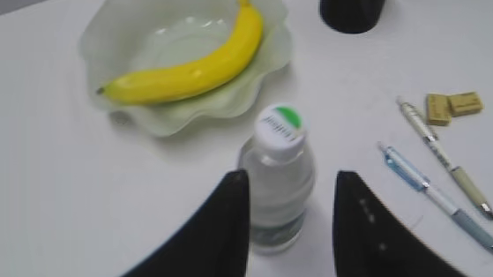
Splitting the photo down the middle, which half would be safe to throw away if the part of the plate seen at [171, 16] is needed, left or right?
Right

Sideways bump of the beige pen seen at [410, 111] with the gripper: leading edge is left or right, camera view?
Right

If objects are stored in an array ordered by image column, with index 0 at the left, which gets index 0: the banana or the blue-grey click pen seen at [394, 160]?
The banana

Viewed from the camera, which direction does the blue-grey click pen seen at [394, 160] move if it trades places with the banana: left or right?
Left

